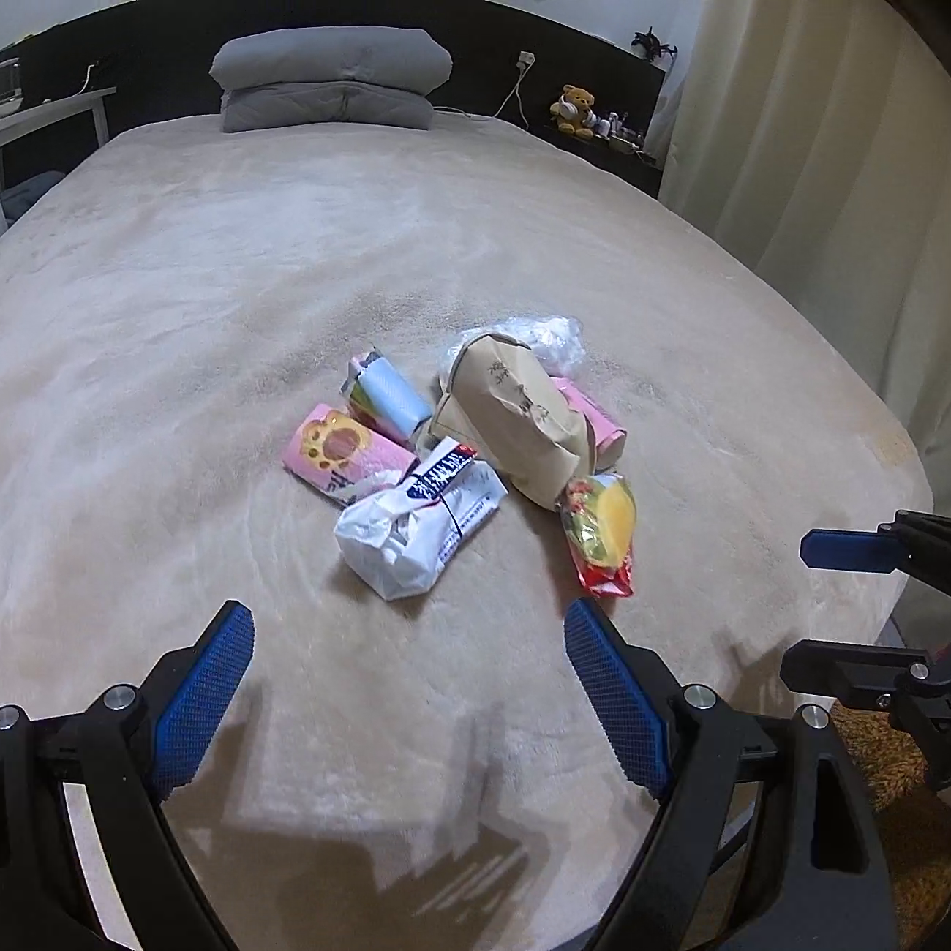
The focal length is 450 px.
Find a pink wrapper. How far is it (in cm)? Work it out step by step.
Pixel: (334, 453)
Opposite edges: (327, 495), (366, 428)
Apparent span = √((366 - 327)² + (495 - 428)²) = 78 px
Physical span ≈ 3.7 cm
Depth = focal length × physical span / apparent span = 450 × 3.7 / 78 = 21.3 cm
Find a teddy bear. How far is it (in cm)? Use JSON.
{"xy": [586, 120], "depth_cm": 136.0}
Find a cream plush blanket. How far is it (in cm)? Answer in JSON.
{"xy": [66, 480], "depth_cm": 18.7}
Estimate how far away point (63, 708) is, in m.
0.123
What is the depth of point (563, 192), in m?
0.673
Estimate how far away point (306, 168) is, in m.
0.576
